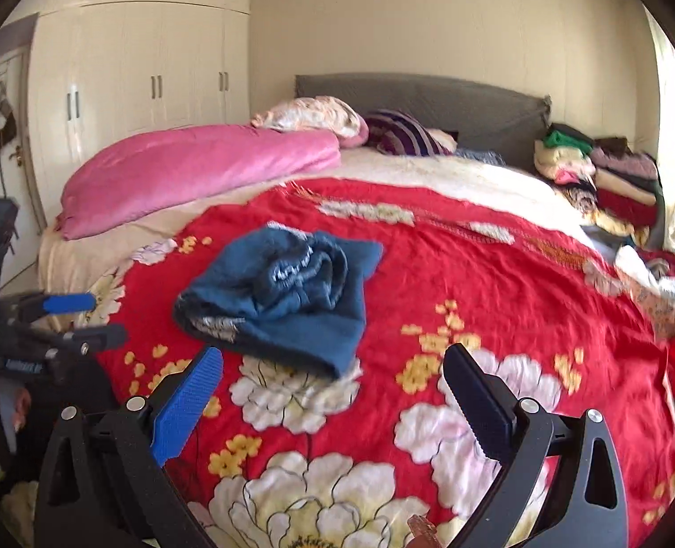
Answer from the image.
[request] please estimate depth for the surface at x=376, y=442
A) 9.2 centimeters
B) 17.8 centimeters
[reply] B
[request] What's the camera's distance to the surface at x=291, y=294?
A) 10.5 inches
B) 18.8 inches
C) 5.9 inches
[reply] A
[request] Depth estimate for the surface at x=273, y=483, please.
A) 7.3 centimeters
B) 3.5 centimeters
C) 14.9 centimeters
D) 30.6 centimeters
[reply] C
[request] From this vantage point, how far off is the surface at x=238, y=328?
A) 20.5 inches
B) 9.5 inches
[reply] B
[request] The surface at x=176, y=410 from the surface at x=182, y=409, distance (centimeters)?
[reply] 0.5 centimeters
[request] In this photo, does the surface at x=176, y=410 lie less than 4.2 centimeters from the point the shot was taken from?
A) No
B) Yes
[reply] A
